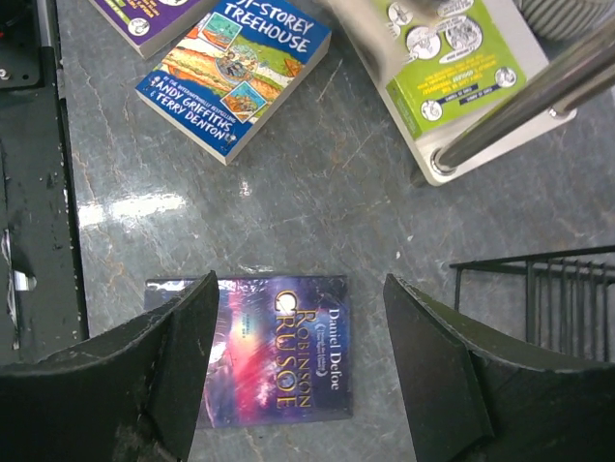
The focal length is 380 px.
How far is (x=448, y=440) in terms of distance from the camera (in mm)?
85

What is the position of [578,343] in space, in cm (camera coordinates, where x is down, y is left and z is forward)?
(13.6, -33.0, 45.5)

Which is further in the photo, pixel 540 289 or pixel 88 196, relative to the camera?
pixel 540 289

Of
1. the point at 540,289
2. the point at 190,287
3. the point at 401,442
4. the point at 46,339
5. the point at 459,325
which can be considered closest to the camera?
the point at 459,325

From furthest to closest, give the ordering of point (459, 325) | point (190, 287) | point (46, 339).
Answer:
point (46, 339), point (190, 287), point (459, 325)

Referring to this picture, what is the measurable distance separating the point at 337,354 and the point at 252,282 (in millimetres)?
119

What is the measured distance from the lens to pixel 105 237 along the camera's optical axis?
413mm

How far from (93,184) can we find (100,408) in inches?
16.54

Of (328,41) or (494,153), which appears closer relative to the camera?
(494,153)

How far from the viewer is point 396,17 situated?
1.291ft

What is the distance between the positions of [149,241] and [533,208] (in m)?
0.47

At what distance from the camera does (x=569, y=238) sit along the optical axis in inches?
18.82

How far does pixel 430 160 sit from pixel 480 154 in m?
0.06

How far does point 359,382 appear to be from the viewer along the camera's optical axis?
421 millimetres

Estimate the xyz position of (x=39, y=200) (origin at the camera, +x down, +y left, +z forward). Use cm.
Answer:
(-3.3, 29.4, 41.0)

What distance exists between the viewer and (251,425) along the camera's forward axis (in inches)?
15.77

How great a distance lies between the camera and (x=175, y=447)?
0.10 metres

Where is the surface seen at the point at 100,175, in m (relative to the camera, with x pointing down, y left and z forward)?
(-0.062, 0.234, 0.422)

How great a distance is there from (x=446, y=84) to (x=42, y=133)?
0.45 meters

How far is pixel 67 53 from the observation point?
44.0cm

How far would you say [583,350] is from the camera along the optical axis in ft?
1.49

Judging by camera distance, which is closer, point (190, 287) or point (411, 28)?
point (190, 287)

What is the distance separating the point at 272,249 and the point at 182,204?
4.48 inches
